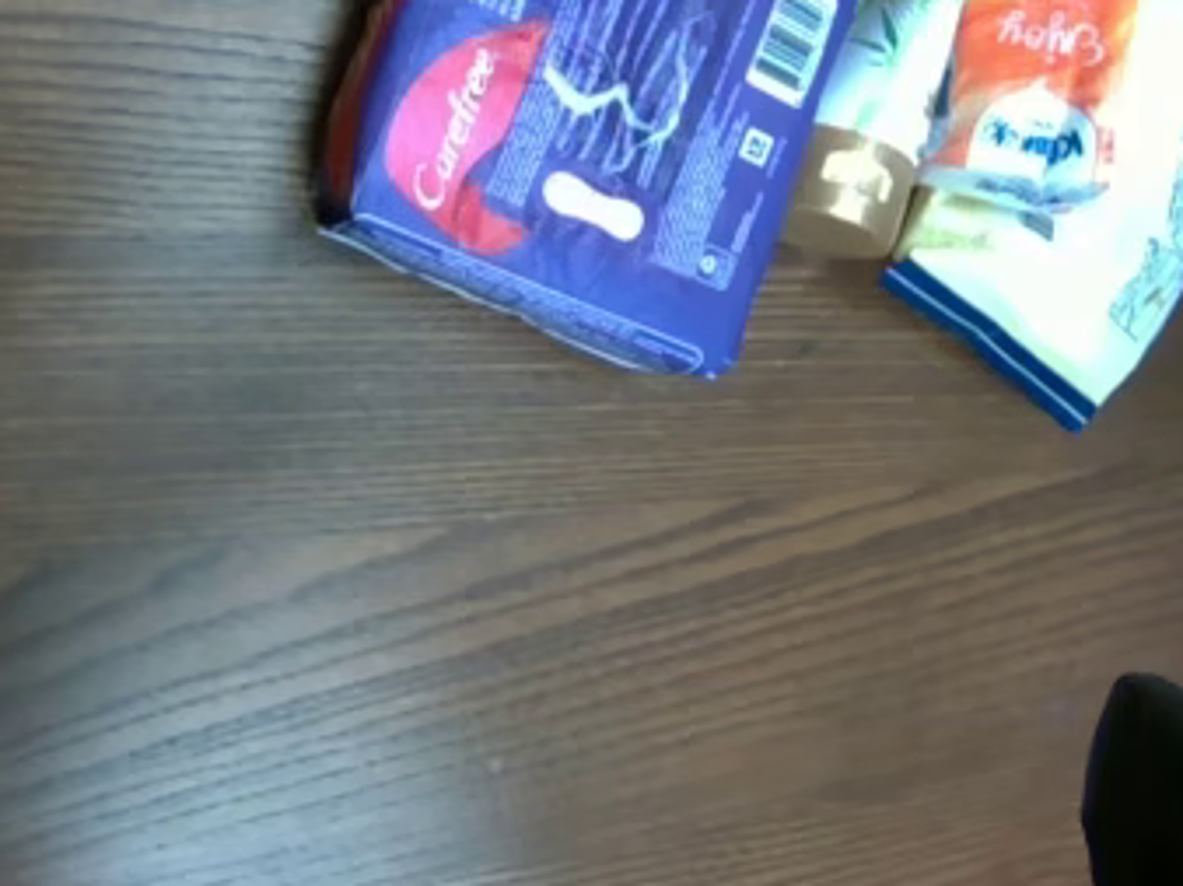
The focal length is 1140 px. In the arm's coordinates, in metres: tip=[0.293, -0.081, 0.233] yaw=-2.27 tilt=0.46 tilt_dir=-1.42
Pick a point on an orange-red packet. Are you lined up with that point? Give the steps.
Orange-red packet: pixel (1030, 145)
Where the gripper would land: (198, 359)
Gap right in the image ≈ 0.223 m
Gap up in the image ≈ 0.064 m
Image right, in the arm's axes = (cos(yaw), sin(yaw)) = (cos(-2.27), sin(-2.27)) = (-0.644, -0.765)
Image up, in the arm's axes = (-sin(yaw), cos(yaw)) = (0.765, -0.644)
Move = gap right · image right + gap up · image up = 0.223 · (-0.644, -0.765) + 0.064 · (0.765, -0.644) = (-0.095, -0.212) m
New position = tip + move = (0.293, -0.081) + (-0.095, -0.212) = (0.198, -0.293) m
Distance to move = √((-0.095)² + (-0.212)²) = 0.232 m
Lined up (within 0.02 m)? 0.232 ≥ 0.02, so no
